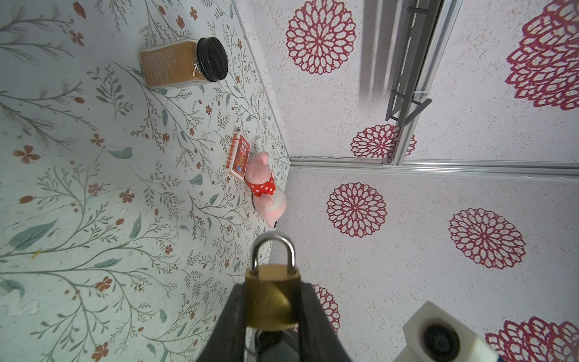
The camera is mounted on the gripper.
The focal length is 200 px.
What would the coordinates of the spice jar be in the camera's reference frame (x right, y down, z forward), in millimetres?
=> -99, -126, 232
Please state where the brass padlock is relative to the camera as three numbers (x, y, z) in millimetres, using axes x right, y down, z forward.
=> 0, 41, 88
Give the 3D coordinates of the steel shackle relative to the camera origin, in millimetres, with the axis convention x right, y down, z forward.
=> -4, 25, 94
